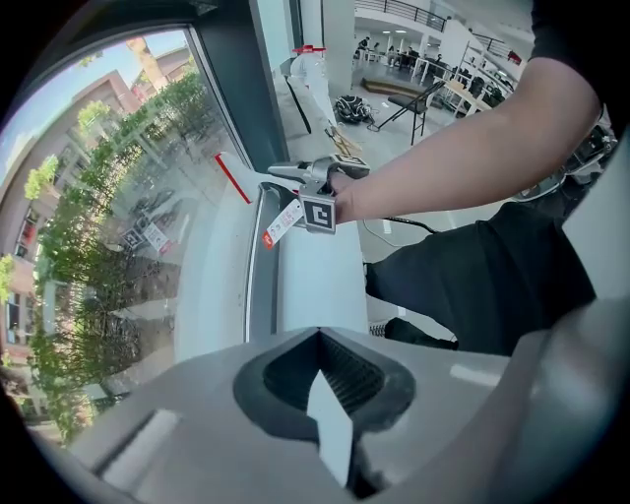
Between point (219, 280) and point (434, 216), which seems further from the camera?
point (434, 216)

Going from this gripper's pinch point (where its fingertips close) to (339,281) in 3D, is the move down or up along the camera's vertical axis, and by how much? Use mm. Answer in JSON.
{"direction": "down", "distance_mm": 41}

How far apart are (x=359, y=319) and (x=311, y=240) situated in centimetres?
31.7

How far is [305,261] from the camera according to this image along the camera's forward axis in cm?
51.5

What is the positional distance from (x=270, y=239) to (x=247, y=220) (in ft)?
1.487

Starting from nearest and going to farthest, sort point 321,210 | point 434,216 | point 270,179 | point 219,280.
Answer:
point 321,210, point 270,179, point 219,280, point 434,216

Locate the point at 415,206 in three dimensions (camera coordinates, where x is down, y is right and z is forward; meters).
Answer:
(-0.061, 0.128, 0.167)

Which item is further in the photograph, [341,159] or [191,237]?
[191,237]

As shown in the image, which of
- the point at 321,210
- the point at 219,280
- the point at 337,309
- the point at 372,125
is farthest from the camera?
the point at 372,125

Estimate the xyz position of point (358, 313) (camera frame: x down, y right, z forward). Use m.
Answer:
(0.194, 0.132, 0.444)

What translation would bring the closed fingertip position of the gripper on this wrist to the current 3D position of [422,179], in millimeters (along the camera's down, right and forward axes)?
(-139, 114, 31)

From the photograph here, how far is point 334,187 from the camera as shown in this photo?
222 mm

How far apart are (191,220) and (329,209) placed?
0.785 m

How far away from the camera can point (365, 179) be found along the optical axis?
20.3 centimetres

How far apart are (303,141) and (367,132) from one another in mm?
1532

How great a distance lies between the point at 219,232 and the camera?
0.619m

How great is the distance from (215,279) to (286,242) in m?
0.348

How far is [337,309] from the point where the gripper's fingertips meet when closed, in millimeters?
370

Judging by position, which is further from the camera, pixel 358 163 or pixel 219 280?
pixel 219 280

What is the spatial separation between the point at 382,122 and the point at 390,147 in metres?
0.607

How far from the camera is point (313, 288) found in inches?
18.94

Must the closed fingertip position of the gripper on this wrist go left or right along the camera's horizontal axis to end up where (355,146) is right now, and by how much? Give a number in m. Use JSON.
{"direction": "right", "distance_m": 0.209}

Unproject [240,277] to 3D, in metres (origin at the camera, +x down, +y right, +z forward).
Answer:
(0.096, -0.302, 0.543)

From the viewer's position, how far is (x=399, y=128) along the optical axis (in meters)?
1.468

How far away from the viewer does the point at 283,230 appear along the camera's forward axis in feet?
0.831

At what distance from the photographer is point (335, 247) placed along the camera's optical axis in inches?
20.65

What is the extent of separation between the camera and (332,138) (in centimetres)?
50.1
